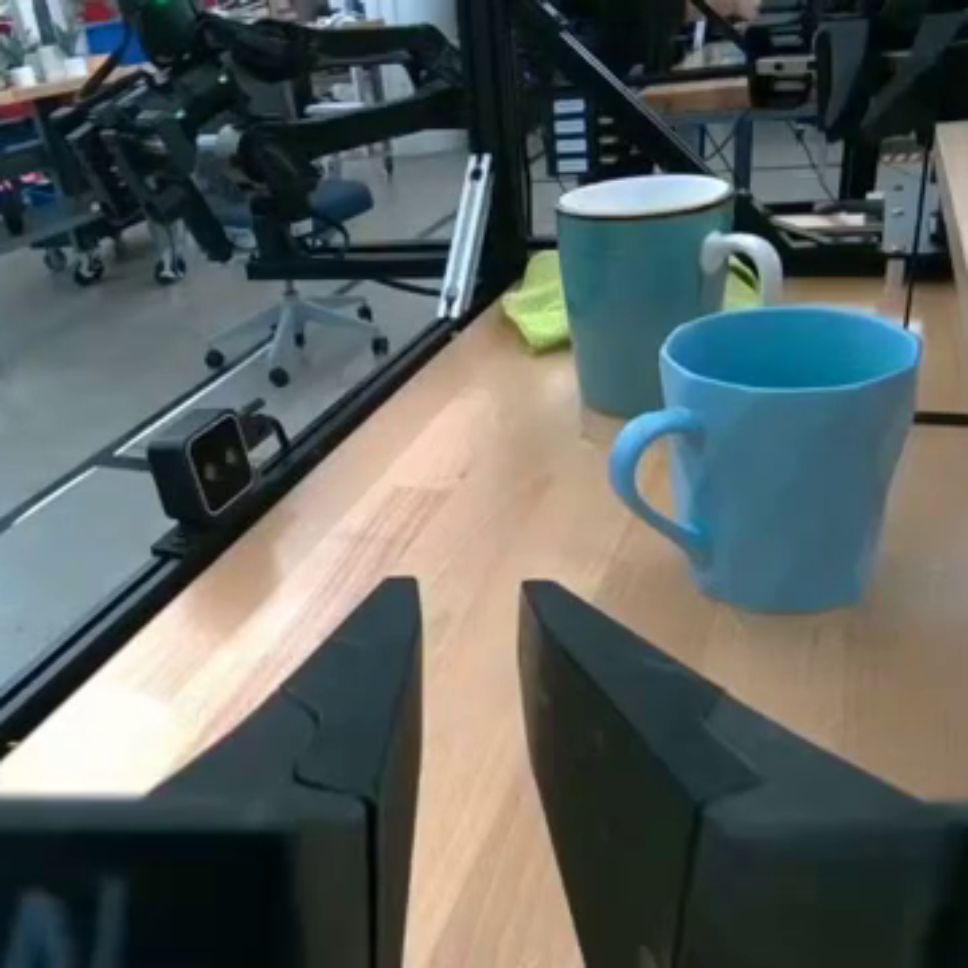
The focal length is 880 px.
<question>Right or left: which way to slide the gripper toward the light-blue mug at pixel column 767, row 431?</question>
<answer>right</answer>
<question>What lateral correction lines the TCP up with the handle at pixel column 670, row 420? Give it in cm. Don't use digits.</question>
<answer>nine centimetres to the right</answer>
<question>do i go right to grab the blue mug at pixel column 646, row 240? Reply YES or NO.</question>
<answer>YES</answer>
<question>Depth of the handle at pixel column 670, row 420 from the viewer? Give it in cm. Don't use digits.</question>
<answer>thirty-one centimetres</answer>
